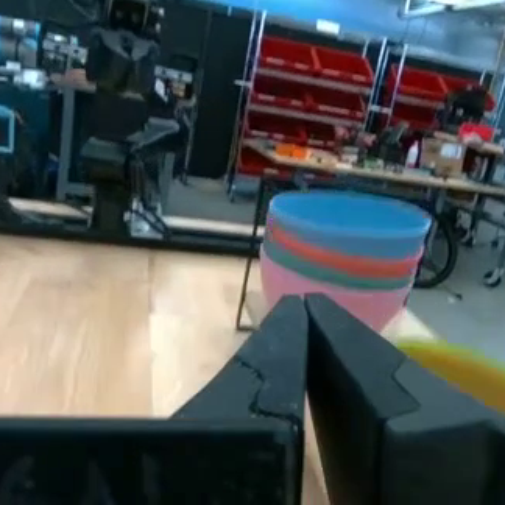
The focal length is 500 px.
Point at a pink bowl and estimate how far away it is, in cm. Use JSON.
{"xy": [374, 307], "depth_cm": 43.1}
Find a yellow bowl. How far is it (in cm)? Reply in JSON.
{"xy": [485, 379], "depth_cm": 34.3}
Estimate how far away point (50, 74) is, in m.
2.73
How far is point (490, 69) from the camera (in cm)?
524.6
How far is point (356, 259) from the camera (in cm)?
41.1
